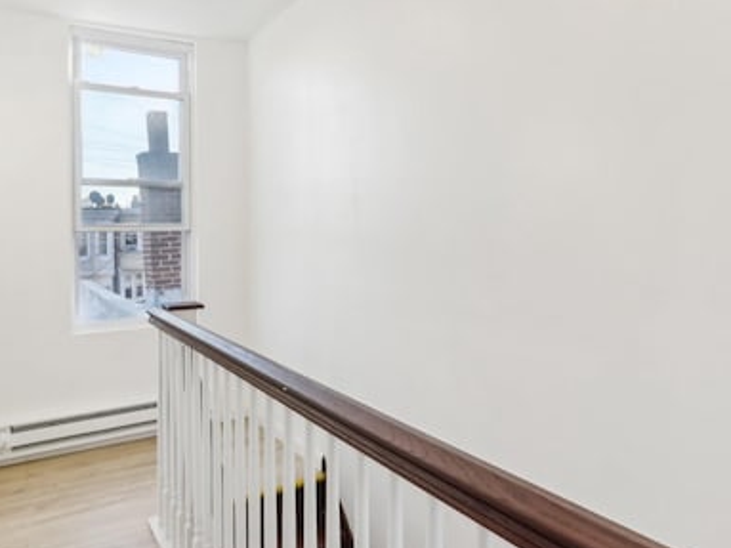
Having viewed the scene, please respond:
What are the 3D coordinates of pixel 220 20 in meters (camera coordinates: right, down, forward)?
(-0.93, -1.62, 3.29)

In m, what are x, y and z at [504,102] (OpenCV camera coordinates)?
(0.46, -0.58, 1.81)

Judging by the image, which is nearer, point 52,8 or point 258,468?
point 258,468

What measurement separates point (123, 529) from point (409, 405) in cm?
141

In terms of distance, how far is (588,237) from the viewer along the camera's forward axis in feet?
5.21

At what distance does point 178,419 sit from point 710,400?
68.9 inches

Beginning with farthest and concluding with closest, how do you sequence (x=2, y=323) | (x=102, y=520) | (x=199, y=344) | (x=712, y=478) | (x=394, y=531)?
(x=2, y=323) → (x=102, y=520) → (x=199, y=344) → (x=712, y=478) → (x=394, y=531)

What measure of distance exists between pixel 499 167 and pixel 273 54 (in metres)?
2.12

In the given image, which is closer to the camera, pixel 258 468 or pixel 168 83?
pixel 258 468

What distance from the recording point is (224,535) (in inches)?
68.0

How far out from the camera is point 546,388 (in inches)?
68.5

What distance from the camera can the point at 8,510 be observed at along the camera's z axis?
2.62 meters

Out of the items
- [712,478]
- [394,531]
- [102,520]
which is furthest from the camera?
[102,520]

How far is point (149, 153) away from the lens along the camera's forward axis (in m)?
3.57

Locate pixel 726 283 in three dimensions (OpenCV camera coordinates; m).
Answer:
(0.82, 0.02, 1.30)

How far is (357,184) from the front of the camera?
2.60m

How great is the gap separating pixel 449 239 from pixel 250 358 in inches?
37.0

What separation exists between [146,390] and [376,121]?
93.2 inches

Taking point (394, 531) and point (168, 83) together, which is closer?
point (394, 531)

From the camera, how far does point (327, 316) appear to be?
2.94 metres

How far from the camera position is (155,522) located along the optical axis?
8.09 feet

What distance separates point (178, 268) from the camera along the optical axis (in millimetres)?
3792

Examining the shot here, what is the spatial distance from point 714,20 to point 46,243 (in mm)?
3374
